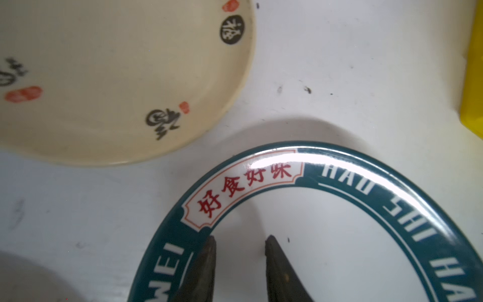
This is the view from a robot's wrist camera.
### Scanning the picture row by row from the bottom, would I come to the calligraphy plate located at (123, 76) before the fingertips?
No.

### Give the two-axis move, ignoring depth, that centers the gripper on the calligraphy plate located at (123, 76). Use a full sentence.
Along its own axes, the gripper should go toward the calligraphy plate located at (123, 76) by 0.064 meters left and 0.079 meters up.

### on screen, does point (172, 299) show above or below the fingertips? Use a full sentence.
In the camera image, point (172, 299) is below the fingertips.

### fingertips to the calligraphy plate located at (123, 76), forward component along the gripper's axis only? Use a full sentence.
In the gripper's forward direction, the gap from the tips to the calligraphy plate located at (123, 76) measures 0.036 meters.

